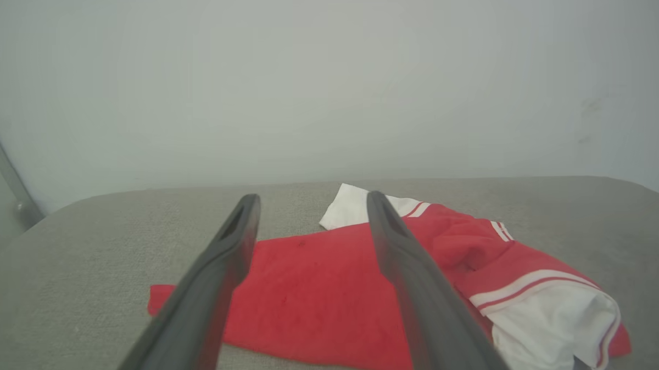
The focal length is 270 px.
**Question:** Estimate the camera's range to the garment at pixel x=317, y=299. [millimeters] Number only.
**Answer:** 238

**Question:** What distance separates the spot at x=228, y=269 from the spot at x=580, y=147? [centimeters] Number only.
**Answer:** 94.0

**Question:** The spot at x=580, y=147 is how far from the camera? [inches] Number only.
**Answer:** 27.3

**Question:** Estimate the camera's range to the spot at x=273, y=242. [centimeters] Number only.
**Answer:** 29.8

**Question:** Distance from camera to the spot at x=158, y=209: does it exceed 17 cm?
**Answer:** Yes

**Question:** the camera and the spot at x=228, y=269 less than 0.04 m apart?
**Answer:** No

